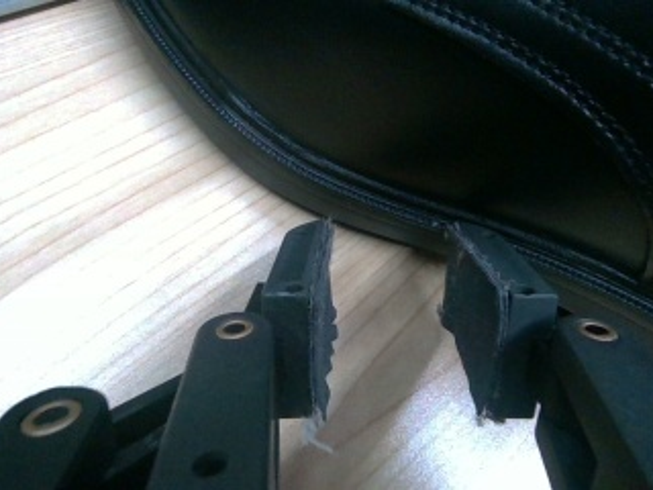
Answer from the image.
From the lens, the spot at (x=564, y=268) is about 0.09m away.
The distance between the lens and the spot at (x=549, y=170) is 0.08m.
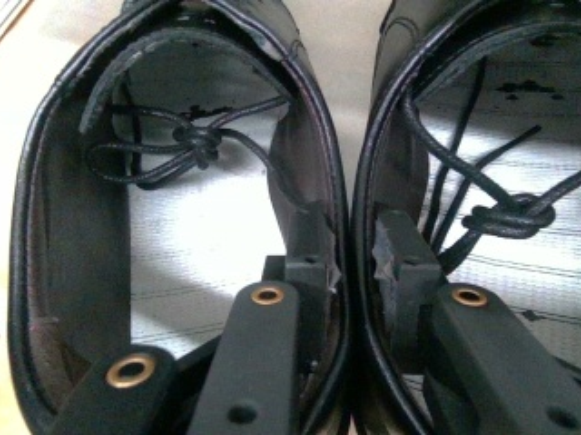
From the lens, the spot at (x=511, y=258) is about 0.18m away.
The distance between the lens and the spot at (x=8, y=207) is 0.25m.
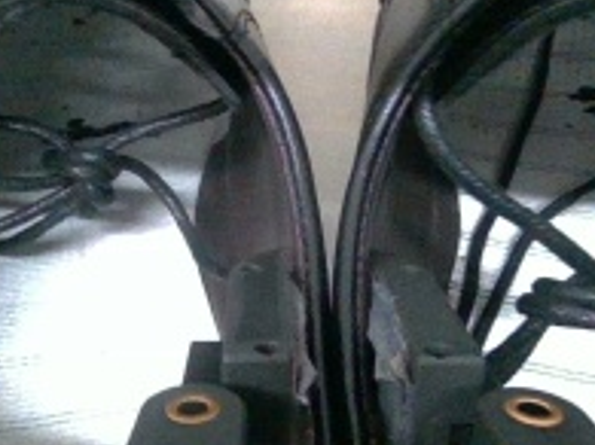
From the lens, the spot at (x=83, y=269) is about 0.21m away.
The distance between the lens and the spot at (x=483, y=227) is 0.19m.
